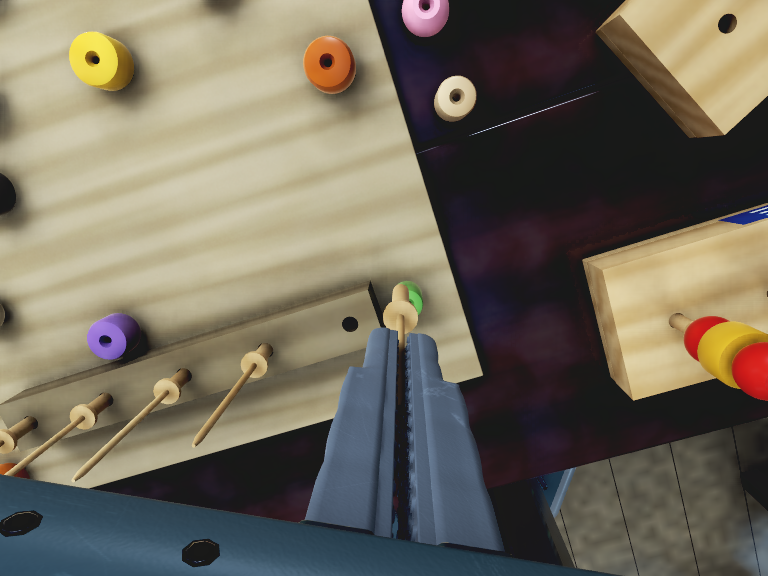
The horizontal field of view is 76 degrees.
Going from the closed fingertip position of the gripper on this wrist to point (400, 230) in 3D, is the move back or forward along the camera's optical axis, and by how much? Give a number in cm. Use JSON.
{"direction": "forward", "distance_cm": 15.7}

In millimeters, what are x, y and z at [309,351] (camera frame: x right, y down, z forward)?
(-54, 46, 356)

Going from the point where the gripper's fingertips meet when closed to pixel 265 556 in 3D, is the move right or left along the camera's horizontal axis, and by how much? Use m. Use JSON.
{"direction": "left", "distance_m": 0.022}

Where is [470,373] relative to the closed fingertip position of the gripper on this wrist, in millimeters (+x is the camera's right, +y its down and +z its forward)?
(61, 38, 181)

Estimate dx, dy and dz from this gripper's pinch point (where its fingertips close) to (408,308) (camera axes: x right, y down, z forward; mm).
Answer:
(6, -19, 46)

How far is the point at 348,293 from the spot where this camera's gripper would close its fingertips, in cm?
15.2

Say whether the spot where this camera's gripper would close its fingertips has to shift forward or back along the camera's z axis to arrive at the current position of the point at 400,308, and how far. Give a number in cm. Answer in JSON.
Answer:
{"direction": "forward", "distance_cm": 4.6}

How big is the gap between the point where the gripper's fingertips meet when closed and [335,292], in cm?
17.3

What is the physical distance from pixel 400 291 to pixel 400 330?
62mm

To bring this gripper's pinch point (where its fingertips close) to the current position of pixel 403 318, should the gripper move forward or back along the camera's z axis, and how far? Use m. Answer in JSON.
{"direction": "forward", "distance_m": 0.042}

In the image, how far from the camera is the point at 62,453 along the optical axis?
0.419m

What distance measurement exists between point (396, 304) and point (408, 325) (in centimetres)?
1.3

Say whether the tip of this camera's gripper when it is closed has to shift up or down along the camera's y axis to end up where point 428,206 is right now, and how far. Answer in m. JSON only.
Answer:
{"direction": "up", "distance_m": 0.088}

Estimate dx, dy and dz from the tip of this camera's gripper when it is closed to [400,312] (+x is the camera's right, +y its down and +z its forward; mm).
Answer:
(2, -17, 46)

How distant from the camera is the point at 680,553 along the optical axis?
129.4 centimetres

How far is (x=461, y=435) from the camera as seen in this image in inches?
4.99

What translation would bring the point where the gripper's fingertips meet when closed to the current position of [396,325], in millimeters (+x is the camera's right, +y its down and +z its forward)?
(0, -11, 33)

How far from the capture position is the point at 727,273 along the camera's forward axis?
32.9 cm

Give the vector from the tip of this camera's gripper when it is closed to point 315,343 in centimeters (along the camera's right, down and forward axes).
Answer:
(-5.5, 1.1, 14.8)
